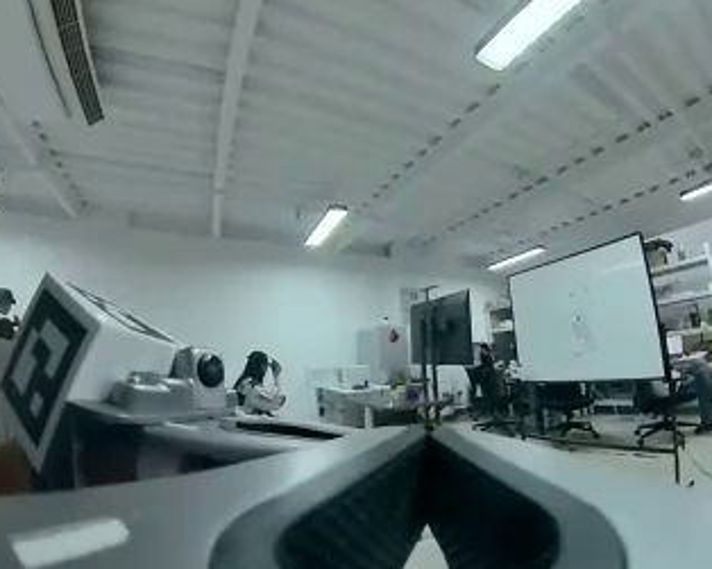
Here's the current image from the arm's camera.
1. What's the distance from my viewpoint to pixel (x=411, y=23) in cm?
161 cm
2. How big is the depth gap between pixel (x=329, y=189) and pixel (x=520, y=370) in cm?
114 cm
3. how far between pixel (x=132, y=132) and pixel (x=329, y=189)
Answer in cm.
192 cm
